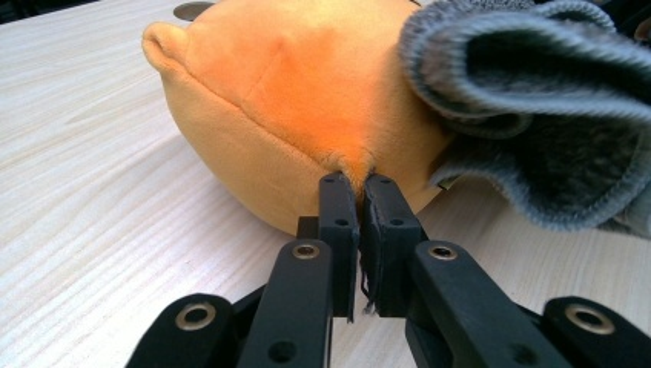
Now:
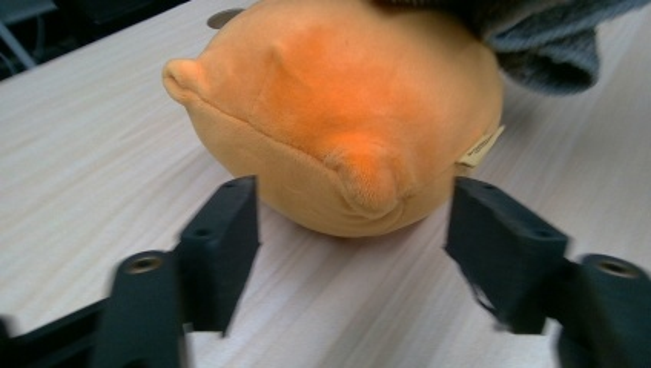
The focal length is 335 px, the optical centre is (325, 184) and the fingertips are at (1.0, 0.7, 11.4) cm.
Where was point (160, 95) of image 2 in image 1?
[116, 81]
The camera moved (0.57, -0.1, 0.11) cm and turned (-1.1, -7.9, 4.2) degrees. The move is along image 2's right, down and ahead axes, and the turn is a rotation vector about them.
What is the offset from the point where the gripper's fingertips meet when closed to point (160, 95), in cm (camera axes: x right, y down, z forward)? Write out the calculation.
Match in image 1: (116, 81)
Lens distortion: small
With the camera's turn undone = (116, 81) rotated by (1.1, 7.9, -4.2) degrees = (168, 95)
Shift in x = 168 − 160 = 8 px, too small to triangulate
Estimated depth ≈ 26.7 cm
Right of the camera = (x − centre x) × depth / focal length = (160 − 325) × 26.7 / 335 = -13.2 cm
Down from the camera = (y − centre y) × depth / focal length = (95 − 184) × 26.7 / 335 = -7.1 cm
Offset = (right, down, depth) − fingertips = (-13.2, -7.1, 26.7) − (1.0, 0.7, 11.4) = (-14.2, -7.8, 15.3) cm
Would closing now pinch that exact spot? no
